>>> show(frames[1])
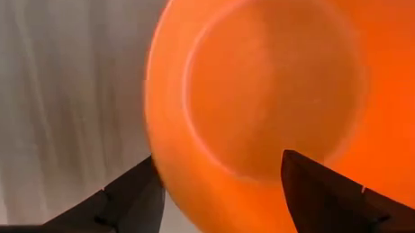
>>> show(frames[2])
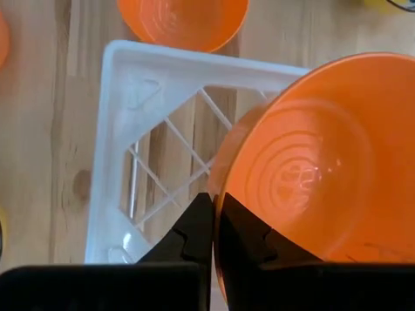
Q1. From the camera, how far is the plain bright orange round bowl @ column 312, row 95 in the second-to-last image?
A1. 14.1 cm

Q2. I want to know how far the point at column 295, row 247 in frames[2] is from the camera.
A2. 6.6 cm

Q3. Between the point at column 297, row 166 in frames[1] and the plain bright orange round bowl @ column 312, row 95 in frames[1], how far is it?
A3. 6.1 cm

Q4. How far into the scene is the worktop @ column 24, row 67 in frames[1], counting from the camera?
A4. 11.8 cm

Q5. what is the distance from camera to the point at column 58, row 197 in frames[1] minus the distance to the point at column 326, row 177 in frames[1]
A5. 4.6 cm

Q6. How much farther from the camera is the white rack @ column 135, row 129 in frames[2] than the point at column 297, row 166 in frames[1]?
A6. 5.7 cm

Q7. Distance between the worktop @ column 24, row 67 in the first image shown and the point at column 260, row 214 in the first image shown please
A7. 11.6 cm

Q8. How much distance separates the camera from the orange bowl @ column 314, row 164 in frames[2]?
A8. 14.8 cm

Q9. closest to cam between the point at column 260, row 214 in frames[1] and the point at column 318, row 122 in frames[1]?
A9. the point at column 260, row 214 in frames[1]

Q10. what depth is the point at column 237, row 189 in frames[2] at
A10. 13.2 cm

